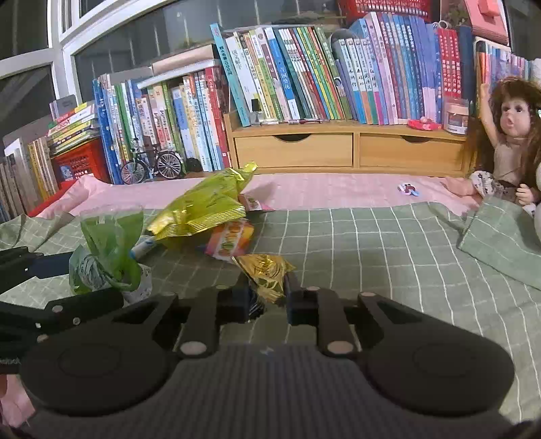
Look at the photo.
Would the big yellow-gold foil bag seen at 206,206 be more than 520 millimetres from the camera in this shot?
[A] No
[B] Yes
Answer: A
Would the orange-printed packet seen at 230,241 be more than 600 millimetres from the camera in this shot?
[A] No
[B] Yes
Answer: A
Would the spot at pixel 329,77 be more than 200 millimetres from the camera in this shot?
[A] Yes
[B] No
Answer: A
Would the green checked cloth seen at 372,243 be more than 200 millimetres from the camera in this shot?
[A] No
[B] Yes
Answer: B
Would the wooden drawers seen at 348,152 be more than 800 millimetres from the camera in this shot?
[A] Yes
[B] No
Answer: B
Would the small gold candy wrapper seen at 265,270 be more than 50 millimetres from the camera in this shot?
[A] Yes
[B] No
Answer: A
